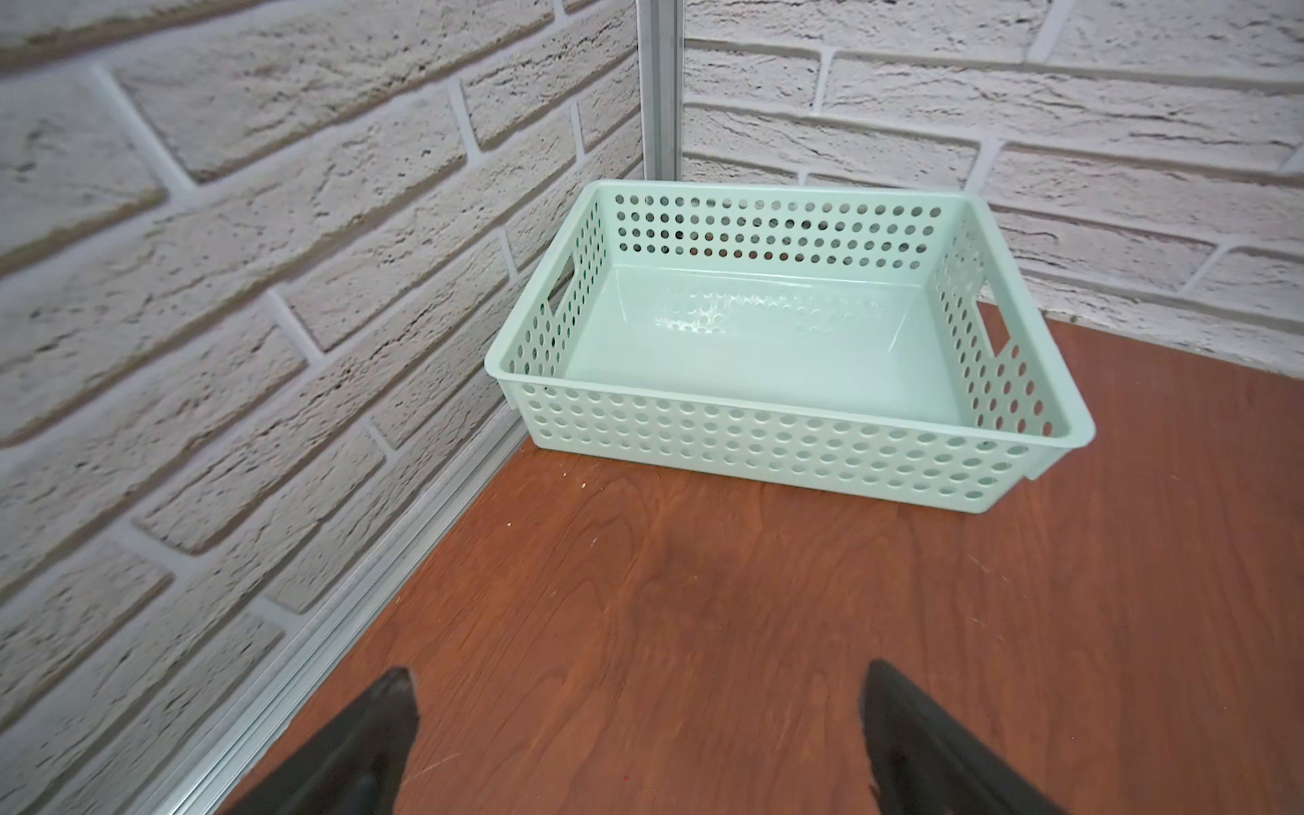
**Question:** Is the width of the mint-green basket seen at (754, 332) above 80 cm? Return a boolean.
**Answer:** false

